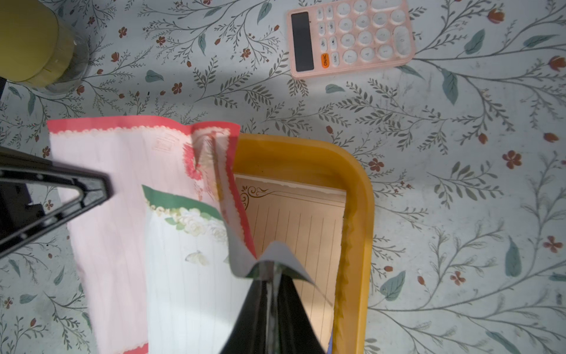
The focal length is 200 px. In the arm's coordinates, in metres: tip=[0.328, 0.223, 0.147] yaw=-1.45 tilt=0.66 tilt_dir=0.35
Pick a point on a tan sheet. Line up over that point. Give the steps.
Tan sheet: at (300, 232)
Going straight down, the gripper lands at: (295, 245)
Gap right in the picture ≈ 0.006 m
Gap up in the picture ≈ 0.012 m
Picture right, in the arm's axes = (cos(yaw), sin(yaw)) = (cos(-1.45), sin(-1.45)) = (0.121, -0.993)
Picture up, in the arm's axes = (-sin(yaw), cos(yaw)) = (0.993, 0.121)
Move = gap right · picture right + gap up · picture up = 0.006 · (0.121, -0.993) + 0.012 · (0.993, 0.121) = (0.013, -0.005) m
New position = tip + move = (0.328, 0.223) + (0.013, -0.005) = (0.341, 0.218) m
Distance to move = √(0.013² + (-0.005)²) = 0.014 m
Lined up before the move (within 0.02 m)? 0.014 < 0.02, so yes
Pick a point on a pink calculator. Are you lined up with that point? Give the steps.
Pink calculator: at (352, 37)
Going straight down, the gripper lands at: (295, 245)
Gap right in the picture ≈ 0.070 m
Gap up in the picture ≈ 0.224 m
Picture right, in the arm's axes = (cos(yaw), sin(yaw)) = (cos(-1.45), sin(-1.45)) = (0.121, -0.993)
Picture up, in the arm's axes = (-sin(yaw), cos(yaw)) = (0.993, 0.121)
Move = gap right · picture right + gap up · picture up = 0.070 · (0.121, -0.993) + 0.224 · (0.993, 0.121) = (0.231, -0.042) m
New position = tip + move = (0.328, 0.223) + (0.231, -0.042) = (0.559, 0.181) m
Distance to move = √(0.231² + (-0.042)²) = 0.235 m
Lined up (within 0.02 m)? 0.235 ≥ 0.02, so no
